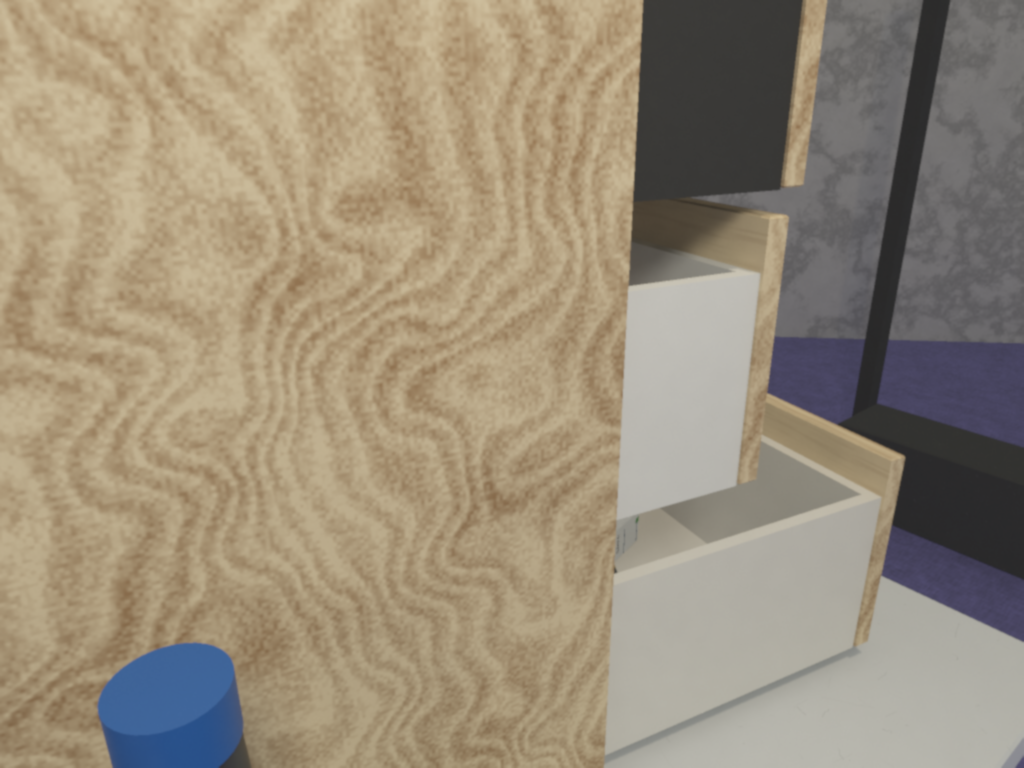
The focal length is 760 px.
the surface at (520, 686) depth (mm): 359
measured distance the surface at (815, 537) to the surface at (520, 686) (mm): 208
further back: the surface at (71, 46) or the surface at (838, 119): surface at (838, 119)
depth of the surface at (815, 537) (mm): 453
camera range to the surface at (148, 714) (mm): 172
